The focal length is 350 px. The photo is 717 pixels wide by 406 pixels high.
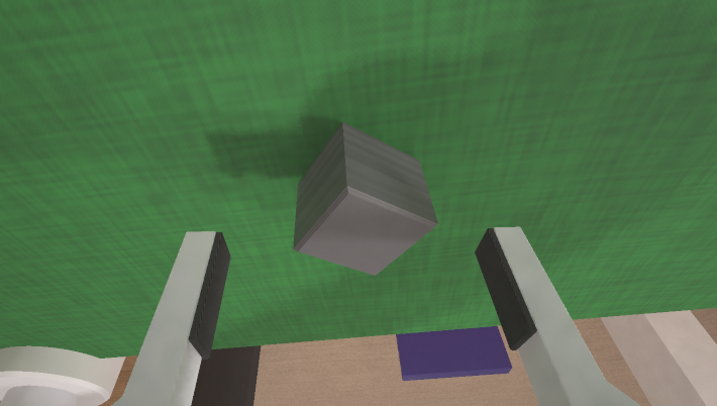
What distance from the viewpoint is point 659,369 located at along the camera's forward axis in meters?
1.408

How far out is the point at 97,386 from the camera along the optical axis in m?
0.258

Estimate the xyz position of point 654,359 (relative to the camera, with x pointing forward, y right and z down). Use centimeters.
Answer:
(142.6, 113.8, 59.9)

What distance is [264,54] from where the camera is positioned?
10.3cm

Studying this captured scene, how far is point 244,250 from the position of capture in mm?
174

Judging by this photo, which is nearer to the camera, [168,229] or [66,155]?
[66,155]

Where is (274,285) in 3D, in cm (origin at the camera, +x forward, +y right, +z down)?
(20.0, -5.0, 4.8)

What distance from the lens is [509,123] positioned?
0.423 feet

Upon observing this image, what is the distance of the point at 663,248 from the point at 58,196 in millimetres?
298

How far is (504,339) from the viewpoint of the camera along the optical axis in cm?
230.6

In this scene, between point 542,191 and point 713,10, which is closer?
point 713,10

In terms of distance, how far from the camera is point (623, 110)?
0.423 feet

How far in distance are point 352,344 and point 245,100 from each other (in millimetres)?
2314

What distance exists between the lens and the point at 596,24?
0.345 ft

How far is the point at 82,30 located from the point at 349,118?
83 millimetres

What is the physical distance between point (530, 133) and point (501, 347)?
1710mm
